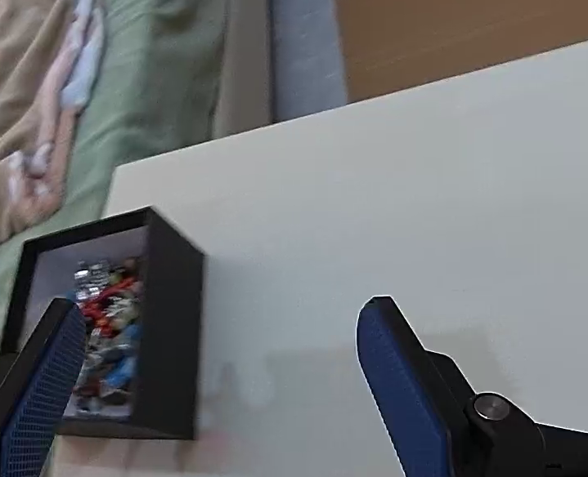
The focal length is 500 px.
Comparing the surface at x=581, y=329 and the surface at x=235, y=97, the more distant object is the surface at x=235, y=97.
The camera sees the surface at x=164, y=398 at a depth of 23 cm.
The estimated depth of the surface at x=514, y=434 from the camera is 8 cm.
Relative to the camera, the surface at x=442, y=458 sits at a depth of 8 cm.
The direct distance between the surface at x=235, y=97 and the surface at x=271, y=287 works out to 47 cm.
